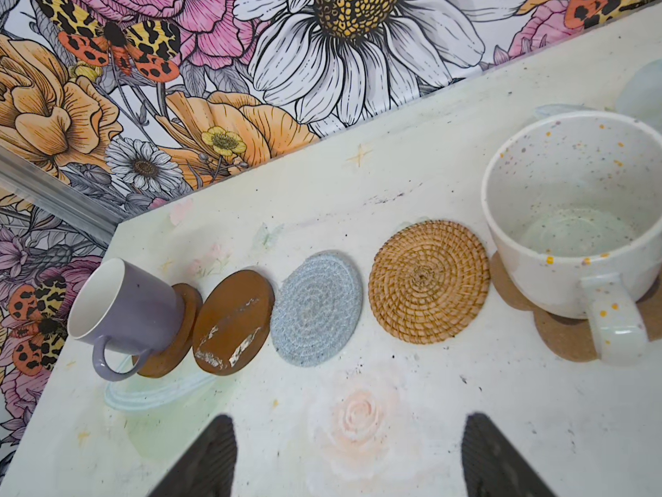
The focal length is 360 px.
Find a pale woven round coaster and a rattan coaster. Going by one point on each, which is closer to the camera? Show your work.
Pale woven round coaster: at (317, 309), depth ≈ 35.3 cm
Rattan coaster: at (429, 278), depth ≈ 31.3 cm
Comparison: 31.3 < 35.3
Closer to the camera: rattan coaster
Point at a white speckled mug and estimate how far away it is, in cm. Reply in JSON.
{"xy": [585, 180], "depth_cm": 24.3}
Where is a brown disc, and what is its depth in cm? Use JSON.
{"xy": [230, 334], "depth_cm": 38.9}
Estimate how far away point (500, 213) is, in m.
0.230
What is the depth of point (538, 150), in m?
0.230
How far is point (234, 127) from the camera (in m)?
0.534
